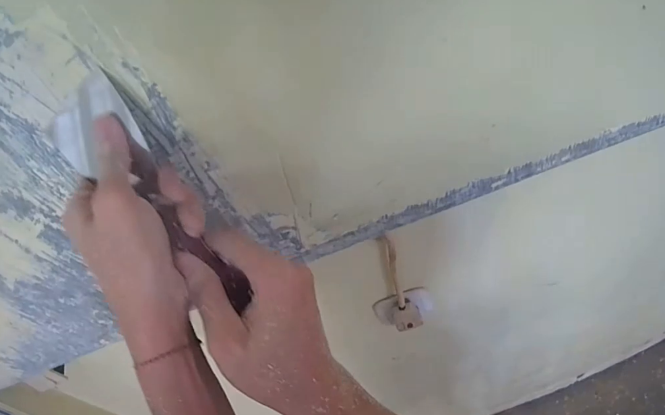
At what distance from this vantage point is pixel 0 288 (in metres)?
0.309

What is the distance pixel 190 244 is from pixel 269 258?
50mm

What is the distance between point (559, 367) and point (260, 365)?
1180 mm

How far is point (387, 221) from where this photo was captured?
34.2 centimetres

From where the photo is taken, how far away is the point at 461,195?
332 mm

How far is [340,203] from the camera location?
1.047 feet

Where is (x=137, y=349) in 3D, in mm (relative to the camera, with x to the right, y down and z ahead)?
(-107, 76, 194)

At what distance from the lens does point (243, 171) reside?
0.282 metres

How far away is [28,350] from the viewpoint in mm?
395

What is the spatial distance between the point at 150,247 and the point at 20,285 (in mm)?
250

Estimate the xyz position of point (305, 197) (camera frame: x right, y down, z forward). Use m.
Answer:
(-0.020, -0.008, 0.309)

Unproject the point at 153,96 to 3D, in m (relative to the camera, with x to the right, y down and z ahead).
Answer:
(-0.107, -0.072, 0.228)

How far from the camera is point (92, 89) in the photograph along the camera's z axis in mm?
210

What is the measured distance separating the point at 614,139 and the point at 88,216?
1.357 ft

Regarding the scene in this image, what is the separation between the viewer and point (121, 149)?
0.209 m

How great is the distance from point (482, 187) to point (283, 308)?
0.206 metres

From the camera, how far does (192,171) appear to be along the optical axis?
272 mm
